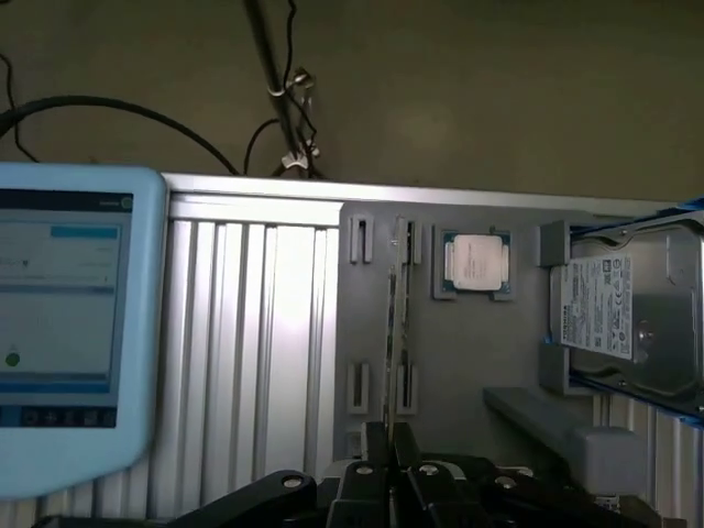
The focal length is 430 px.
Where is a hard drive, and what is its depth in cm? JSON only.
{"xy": [628, 319], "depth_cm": 25.0}
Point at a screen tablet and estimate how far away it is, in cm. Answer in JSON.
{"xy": [66, 319], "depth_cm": 29.9}
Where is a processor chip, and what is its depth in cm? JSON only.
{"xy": [474, 264], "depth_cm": 33.0}
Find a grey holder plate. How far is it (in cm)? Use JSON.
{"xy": [440, 352], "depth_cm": 33.8}
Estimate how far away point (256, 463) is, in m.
0.334
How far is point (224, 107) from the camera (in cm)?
120.7
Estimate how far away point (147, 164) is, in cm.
118.7
